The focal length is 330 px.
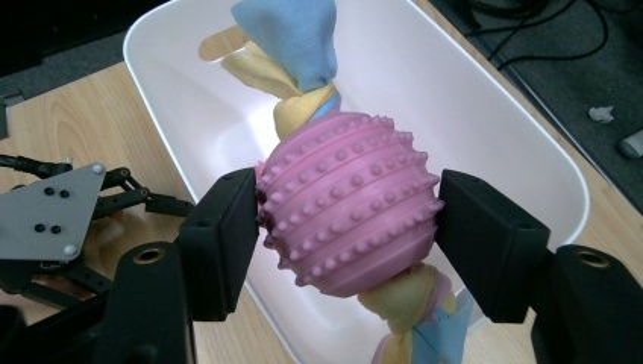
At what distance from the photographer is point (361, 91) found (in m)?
0.32

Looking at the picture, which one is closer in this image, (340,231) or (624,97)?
(340,231)

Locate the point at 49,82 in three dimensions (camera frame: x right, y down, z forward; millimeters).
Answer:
(-1030, -376, 1241)

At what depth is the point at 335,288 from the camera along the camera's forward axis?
3.44 inches

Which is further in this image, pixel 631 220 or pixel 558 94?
pixel 558 94

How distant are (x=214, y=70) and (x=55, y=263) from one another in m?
0.18

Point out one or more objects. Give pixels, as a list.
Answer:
- pink knobbly rope toy (349, 203)

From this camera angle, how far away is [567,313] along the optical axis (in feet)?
0.19

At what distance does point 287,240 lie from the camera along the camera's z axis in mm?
89

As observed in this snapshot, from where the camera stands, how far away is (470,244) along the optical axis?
0.269 ft

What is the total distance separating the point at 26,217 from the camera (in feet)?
0.57

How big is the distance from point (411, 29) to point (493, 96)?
75 mm

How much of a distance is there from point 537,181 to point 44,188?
289 mm

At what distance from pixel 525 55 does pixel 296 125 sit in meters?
1.49

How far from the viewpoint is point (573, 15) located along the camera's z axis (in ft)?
4.46

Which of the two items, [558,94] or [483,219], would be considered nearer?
[483,219]

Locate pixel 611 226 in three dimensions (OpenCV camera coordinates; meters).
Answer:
(0.285, 0.044, 0.321)

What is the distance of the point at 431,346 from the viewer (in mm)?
97
